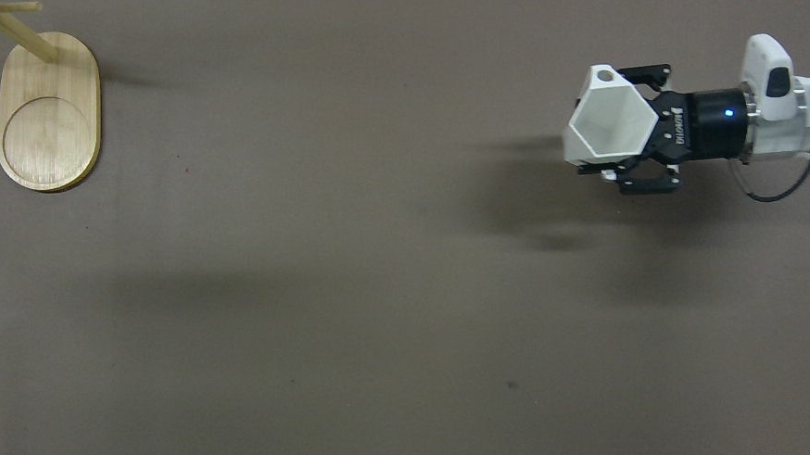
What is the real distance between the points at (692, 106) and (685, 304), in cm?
29.3
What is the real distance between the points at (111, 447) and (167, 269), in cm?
24.0
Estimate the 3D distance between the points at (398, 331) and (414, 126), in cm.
28.1
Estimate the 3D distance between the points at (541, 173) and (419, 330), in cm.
26.9
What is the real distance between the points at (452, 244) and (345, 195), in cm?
16.0
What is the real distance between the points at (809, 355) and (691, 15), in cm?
49.0
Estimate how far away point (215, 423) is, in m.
0.834
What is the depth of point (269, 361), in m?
0.840
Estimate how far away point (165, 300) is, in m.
0.843
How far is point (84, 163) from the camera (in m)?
0.847
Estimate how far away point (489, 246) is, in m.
0.851
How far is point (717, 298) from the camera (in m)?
0.846
